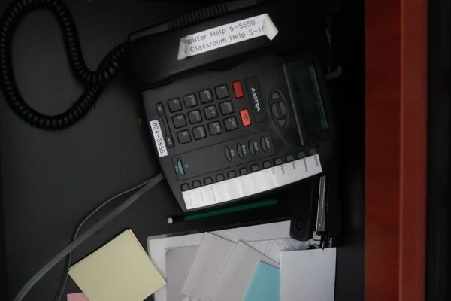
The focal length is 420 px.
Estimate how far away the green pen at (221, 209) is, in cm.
65.9
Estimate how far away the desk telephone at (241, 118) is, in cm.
58.9
